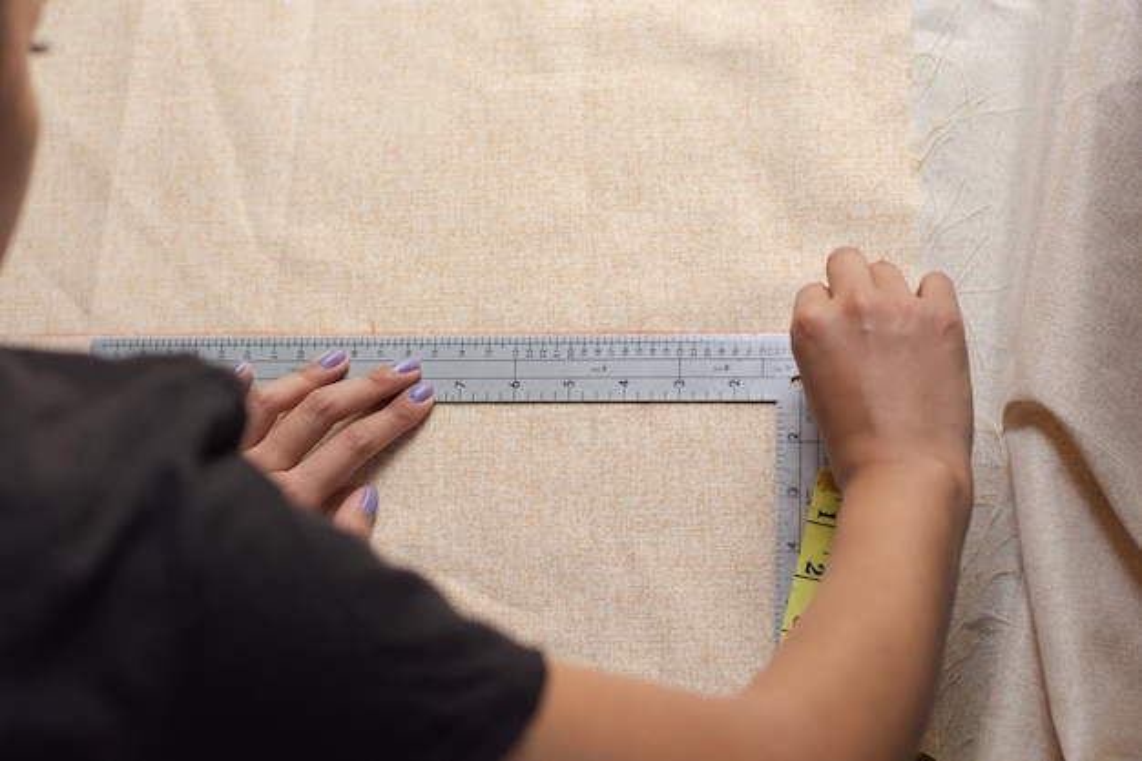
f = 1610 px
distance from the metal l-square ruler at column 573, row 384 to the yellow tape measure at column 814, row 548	139 mm
